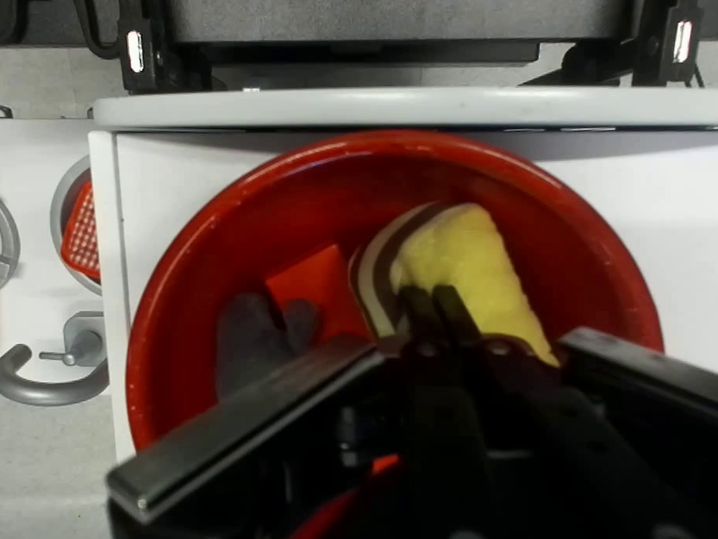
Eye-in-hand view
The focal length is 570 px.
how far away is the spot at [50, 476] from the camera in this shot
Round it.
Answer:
121 centimeters.
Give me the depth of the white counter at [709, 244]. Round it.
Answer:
21 centimeters.
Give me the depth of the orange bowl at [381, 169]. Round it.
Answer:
17 centimeters.
